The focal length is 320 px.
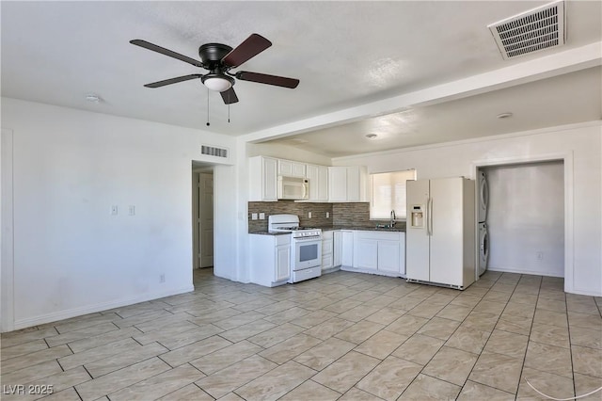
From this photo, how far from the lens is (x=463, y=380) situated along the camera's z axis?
2363 millimetres

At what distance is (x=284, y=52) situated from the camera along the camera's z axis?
2.45 meters

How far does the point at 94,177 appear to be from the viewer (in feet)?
13.0

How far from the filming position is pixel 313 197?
6402 mm

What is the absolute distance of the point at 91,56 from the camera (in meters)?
2.52

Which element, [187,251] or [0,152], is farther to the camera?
[187,251]

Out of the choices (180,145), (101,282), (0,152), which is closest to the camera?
(0,152)

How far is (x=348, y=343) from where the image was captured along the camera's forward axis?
301 cm

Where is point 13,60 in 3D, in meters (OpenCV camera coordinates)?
(-2.34, -1.14, 2.58)

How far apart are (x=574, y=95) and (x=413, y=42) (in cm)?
243

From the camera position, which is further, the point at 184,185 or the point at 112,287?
the point at 184,185

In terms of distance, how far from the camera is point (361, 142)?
5699mm

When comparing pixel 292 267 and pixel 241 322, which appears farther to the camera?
pixel 292 267

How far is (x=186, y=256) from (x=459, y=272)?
4.17 meters

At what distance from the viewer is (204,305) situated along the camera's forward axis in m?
4.18

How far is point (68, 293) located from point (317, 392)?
10.7ft

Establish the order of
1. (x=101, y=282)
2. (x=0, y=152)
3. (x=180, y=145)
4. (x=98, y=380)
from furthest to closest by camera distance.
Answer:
(x=180, y=145)
(x=101, y=282)
(x=0, y=152)
(x=98, y=380)

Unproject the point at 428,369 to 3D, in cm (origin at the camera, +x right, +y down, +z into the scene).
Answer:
(102, 135, 252)

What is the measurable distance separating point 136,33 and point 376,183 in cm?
555

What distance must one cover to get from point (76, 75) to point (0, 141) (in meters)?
1.32

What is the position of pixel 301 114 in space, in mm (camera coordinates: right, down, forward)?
(6, -1122, 4117)

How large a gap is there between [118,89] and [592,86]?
4802 mm

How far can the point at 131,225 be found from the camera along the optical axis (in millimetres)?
4277
